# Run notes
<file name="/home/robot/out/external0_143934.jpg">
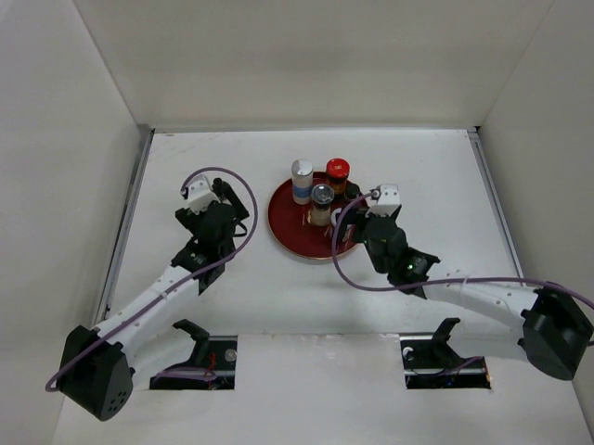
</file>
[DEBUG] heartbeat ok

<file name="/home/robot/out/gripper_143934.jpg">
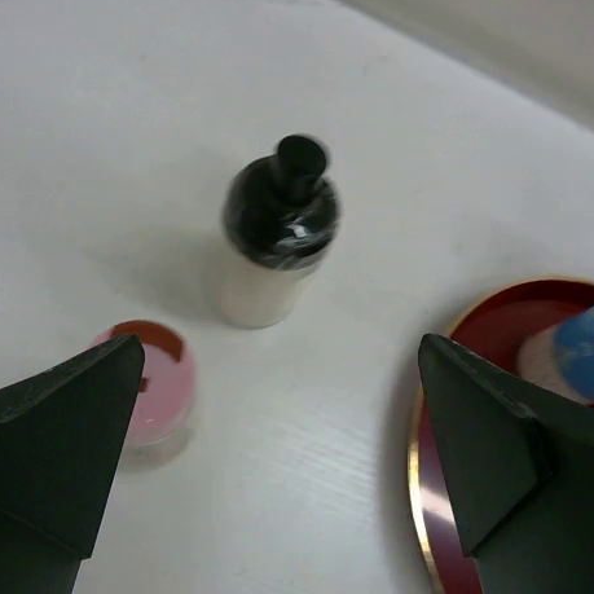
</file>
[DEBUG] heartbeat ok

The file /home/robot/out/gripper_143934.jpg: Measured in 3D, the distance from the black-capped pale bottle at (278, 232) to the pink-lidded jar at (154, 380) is 3.5 inches.
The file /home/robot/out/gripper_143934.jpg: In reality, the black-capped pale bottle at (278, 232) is 2.2 inches wide.
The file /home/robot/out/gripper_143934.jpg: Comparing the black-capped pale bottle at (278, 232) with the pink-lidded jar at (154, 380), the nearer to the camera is the pink-lidded jar.
